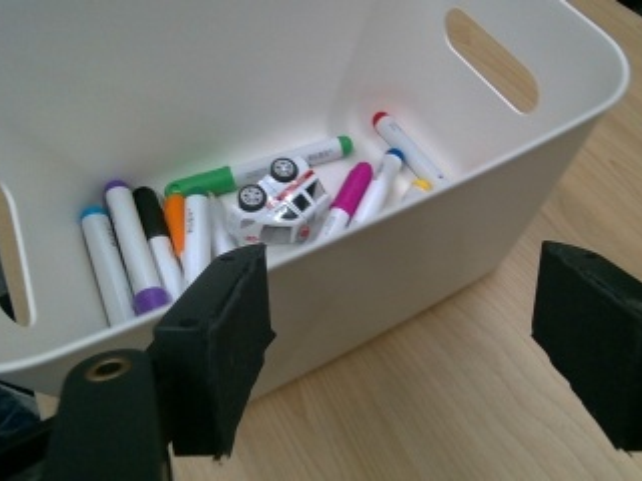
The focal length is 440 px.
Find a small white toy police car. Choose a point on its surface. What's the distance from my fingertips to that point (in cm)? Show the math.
Where the fingertips would meet: pixel (398, 273), depth ~ 11.2 cm
Small white toy police car: pixel (283, 203), depth ~ 28.1 cm
Ahead = object depth - fingertip depth = 28.1 - 11.2 = 16.9 cm
Right of the fingertips ~ -6.0 cm
Down from the fingertips ~ -3.3 cm
Straight-line distance = sqrt(ahead**2 + right**2 + down**2) = sqrt(16.9**2 + (-6.0)**2 + (-3.3)**2) = 18.2 cm
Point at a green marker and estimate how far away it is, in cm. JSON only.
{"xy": [219, 181], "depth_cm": 29.2}
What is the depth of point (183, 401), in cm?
6.9
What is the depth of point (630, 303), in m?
0.073
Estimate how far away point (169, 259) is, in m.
0.255
